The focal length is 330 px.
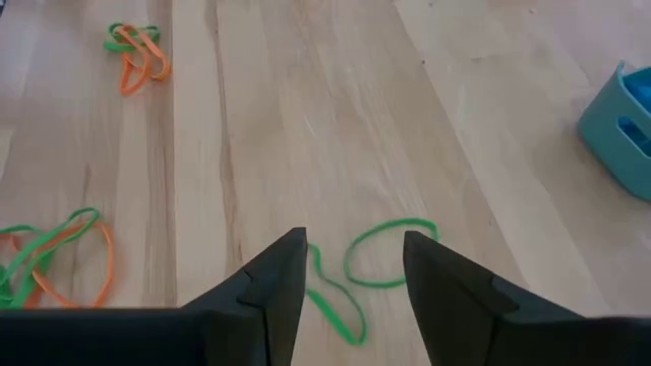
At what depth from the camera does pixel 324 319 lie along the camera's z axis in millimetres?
215

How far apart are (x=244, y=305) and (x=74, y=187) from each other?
27.9cm

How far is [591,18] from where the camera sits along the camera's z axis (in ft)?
1.087

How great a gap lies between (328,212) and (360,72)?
0.468ft

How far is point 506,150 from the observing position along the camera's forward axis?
0.877 ft

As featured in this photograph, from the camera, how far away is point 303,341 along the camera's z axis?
0.688ft

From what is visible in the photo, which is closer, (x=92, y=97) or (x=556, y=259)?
(x=556, y=259)

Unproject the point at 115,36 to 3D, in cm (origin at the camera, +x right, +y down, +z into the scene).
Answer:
(-21.4, -14.9, 32.8)

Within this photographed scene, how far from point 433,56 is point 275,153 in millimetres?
179

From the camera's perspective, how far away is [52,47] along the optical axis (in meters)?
0.332

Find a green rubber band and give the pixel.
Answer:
(376, 258)

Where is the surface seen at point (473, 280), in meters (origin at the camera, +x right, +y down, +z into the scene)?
(0.031, 0.021, 0.071)

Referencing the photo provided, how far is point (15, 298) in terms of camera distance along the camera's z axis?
21.8cm

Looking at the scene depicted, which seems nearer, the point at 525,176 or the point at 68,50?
the point at 525,176

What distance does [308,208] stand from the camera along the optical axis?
25.0 cm

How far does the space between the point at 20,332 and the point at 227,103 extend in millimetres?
282

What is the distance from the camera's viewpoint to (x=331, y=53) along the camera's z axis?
0.319 m

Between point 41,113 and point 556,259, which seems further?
point 41,113
